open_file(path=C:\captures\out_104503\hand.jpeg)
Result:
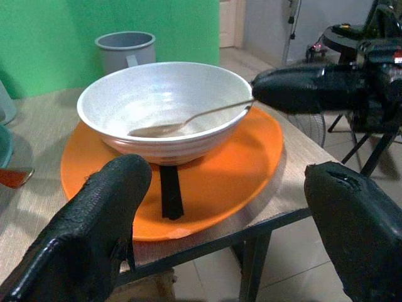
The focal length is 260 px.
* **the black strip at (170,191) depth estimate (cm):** 21.6
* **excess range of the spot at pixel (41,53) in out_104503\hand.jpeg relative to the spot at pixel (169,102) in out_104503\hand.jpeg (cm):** 7.5
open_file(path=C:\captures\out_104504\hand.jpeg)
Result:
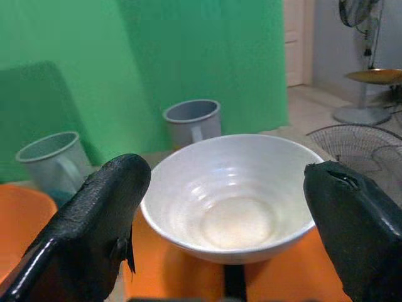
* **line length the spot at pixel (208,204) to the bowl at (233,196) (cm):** 2.8
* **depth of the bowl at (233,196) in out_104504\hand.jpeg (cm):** 27.5
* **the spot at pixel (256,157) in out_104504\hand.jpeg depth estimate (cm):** 27.2
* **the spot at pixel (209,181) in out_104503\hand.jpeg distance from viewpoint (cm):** 23.0
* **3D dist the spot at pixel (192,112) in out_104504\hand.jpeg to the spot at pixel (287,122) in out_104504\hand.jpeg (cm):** 16.6
